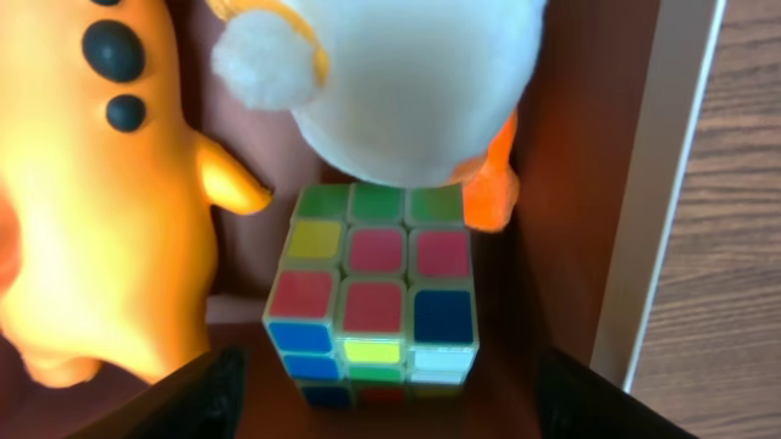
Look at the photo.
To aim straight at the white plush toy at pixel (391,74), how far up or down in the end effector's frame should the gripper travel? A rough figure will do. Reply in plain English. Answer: It's 63 millimetres up.
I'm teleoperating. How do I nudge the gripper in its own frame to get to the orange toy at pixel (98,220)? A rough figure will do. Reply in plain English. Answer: 83 millimetres to the left, 23 millimetres up and 30 millimetres forward from the fingertips.
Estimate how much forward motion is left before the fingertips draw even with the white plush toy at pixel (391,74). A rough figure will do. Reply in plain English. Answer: 23 millimetres along the approach axis.
